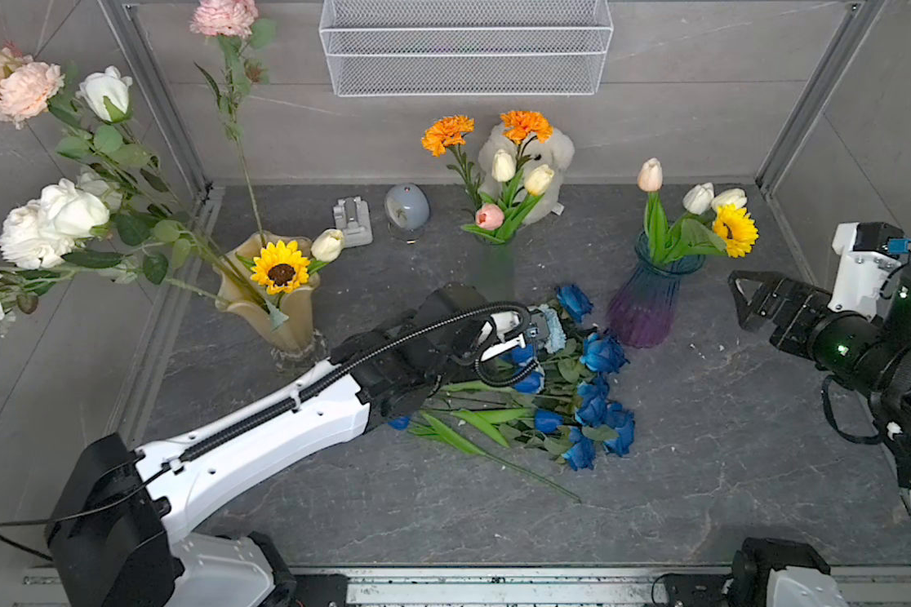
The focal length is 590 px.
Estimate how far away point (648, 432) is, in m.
0.901
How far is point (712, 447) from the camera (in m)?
0.889
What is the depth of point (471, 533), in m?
0.811
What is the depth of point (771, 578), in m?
0.639
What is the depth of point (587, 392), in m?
0.841
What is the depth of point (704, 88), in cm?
109.9
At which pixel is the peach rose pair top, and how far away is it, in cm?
(11, 85), 62.5 cm
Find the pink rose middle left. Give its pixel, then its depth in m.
(224, 11), 0.748 m
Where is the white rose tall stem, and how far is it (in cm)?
(106, 90), 70.2 cm
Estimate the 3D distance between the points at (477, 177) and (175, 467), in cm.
56.0
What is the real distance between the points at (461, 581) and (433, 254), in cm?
54.1
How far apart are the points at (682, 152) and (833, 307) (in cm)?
68.9
